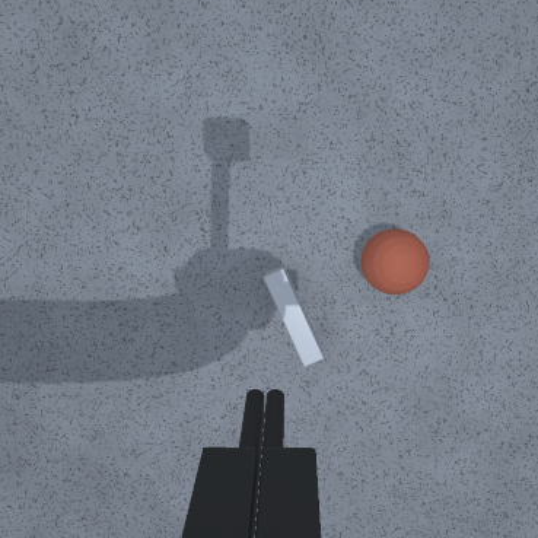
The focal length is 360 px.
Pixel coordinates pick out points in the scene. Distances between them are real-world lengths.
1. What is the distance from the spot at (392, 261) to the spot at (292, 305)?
10.5cm
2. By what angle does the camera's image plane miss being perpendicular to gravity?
7 deg
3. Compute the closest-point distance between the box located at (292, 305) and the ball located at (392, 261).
7.1cm
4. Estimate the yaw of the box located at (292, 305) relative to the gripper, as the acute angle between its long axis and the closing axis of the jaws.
65 deg
